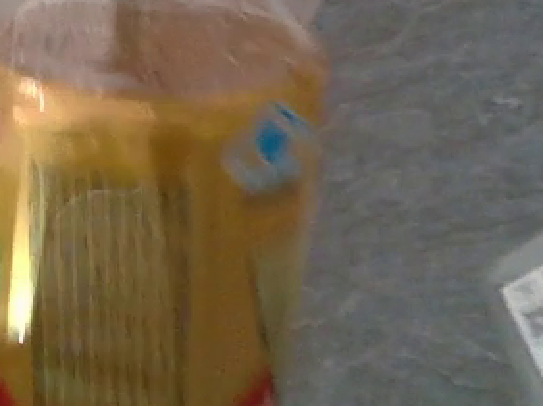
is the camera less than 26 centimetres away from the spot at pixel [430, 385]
No
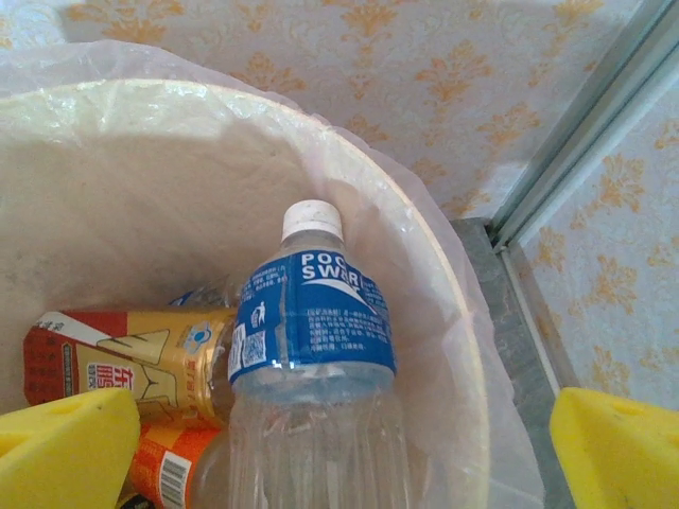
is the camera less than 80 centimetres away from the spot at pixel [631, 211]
Yes
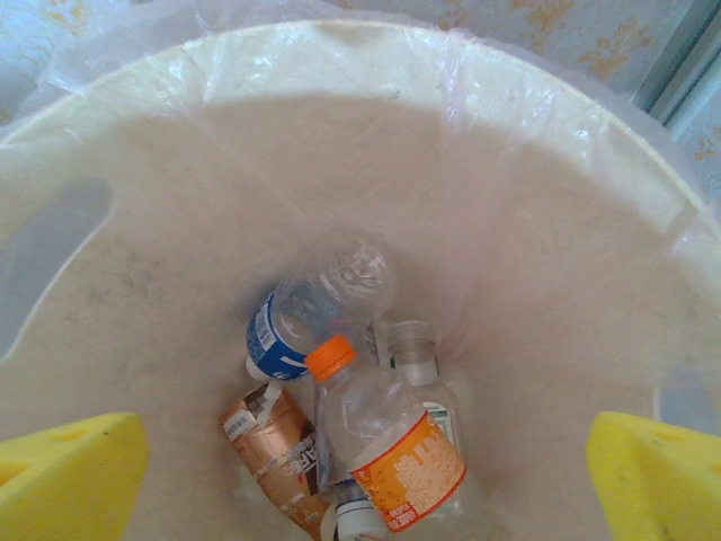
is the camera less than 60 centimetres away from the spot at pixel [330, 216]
Yes
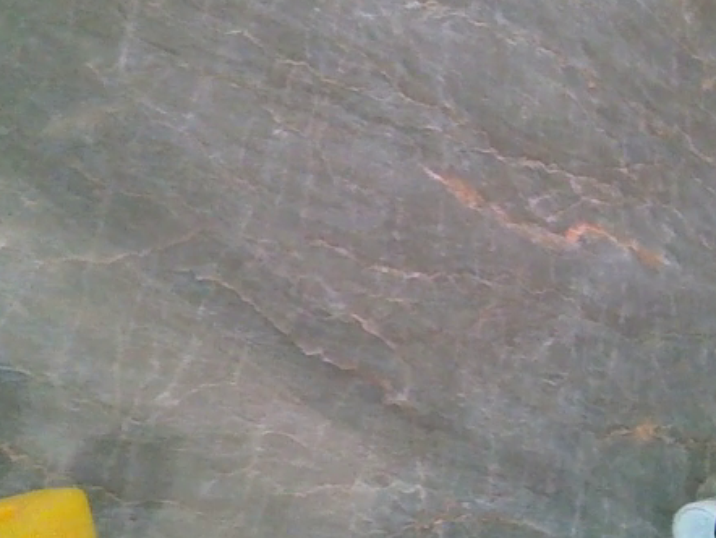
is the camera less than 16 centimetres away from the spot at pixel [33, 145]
No
